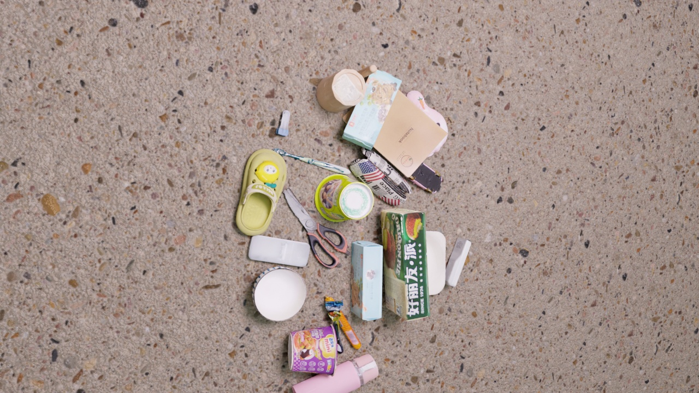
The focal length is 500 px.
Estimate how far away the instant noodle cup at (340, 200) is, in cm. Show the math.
Edges: (314, 198), (374, 198)
Actual size ≈ 13.3 cm
Size in the image = 374 − 314 = 60 px
Depth = focal length × actual size ÷ size in the image = 500 × 13.3 ÷ 60 = 110.8 cm
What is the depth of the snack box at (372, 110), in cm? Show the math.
Edges: (387, 72), (355, 144)
Actual size ≈ 17.9 cm
Size in the image = √((387 − 355)² + (144 − 72)²) = 79 px
Depth = focal length × actual size ÷ size in the image = 500 × 17.9 ÷ 79 = 113.3 cm
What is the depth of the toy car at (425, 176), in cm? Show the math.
Edges: (413, 172), (440, 189)
Actual size ≈ 7.7 cm
Size in the image = √((440 − 413)² + (189 − 172)²) = 32 px
Depth = focal length × actual size ÷ size in the image = 500 × 7.7 ÷ 32 = 120.3 cm
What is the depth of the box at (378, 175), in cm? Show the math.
Edges: (356, 158), (404, 201)
Actual size ≈ 15.1 cm
Size in the image = √((404 − 356)² + (201 − 158)²) = 64 px
Depth = focal length × actual size ÷ size in the image = 500 × 15.1 ÷ 64 = 118.0 cm
